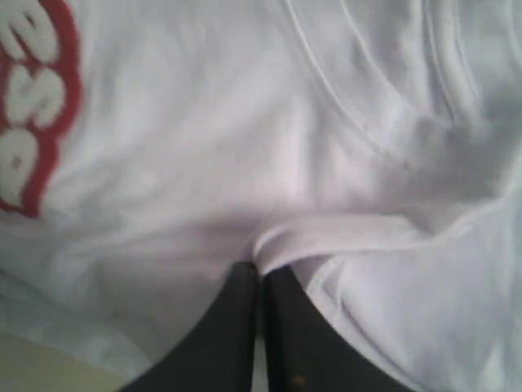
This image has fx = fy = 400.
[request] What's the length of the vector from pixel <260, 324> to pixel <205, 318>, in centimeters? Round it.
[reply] approximately 3 cm
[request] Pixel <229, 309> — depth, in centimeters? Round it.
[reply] approximately 9 cm
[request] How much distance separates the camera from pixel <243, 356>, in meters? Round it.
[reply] approximately 0.07 m
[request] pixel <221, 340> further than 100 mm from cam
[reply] no
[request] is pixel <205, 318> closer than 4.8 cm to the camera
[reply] no
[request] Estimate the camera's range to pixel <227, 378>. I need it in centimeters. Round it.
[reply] approximately 6 cm
